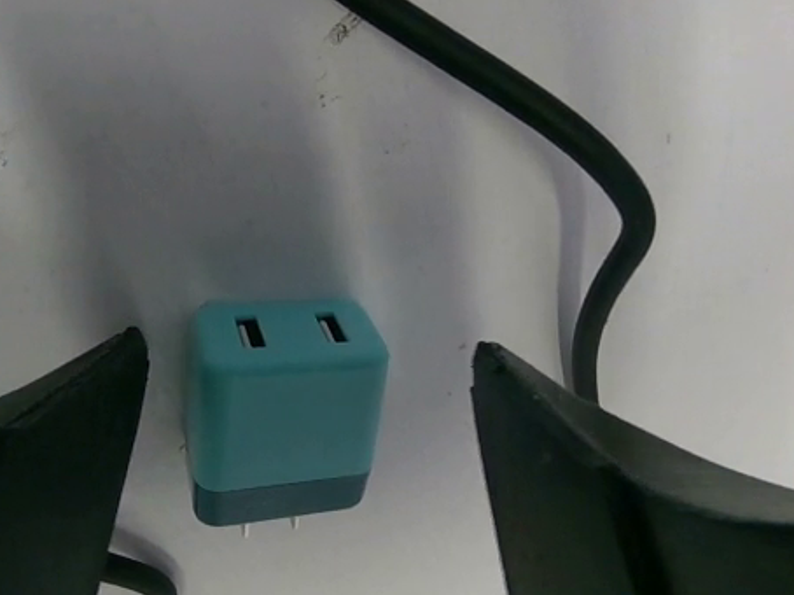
> How distant is the teal plug adapter from the gripper fingertips, in mm?
About 15 mm.
